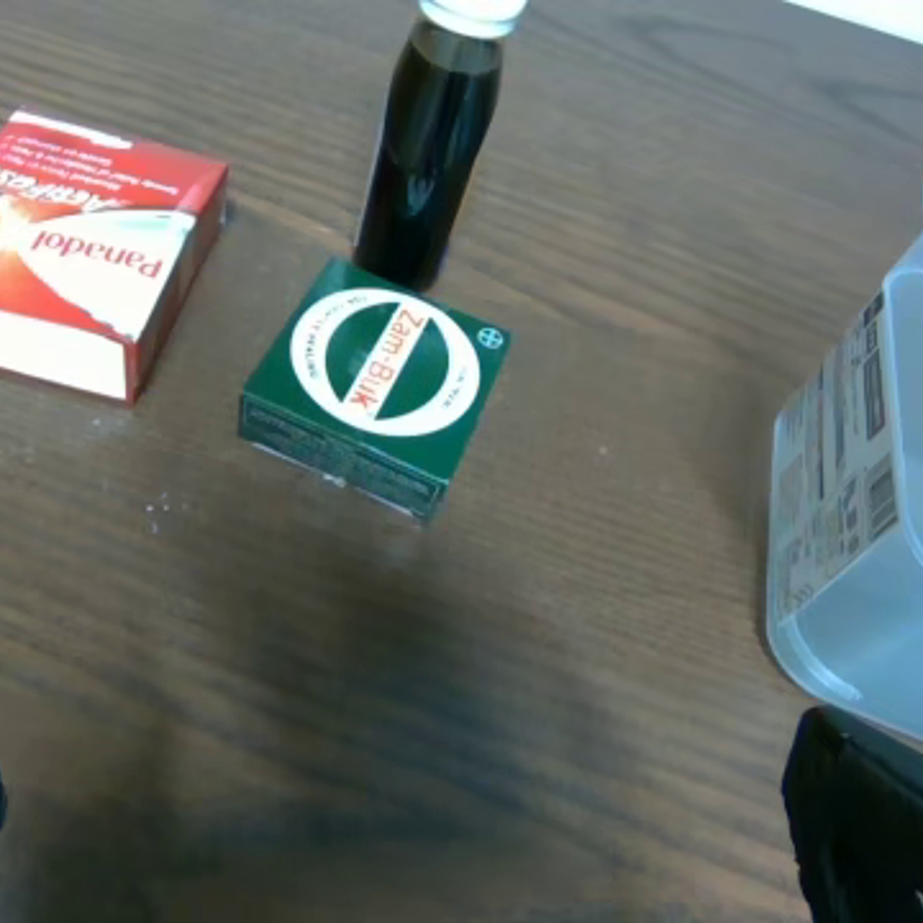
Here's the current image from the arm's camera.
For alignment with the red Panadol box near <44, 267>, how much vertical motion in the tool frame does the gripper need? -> Up 1.9 cm
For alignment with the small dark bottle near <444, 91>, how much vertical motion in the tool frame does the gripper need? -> Up 6.3 cm
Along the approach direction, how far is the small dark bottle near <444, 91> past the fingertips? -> 18.9 cm
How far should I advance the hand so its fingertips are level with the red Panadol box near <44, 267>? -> 16.3 cm
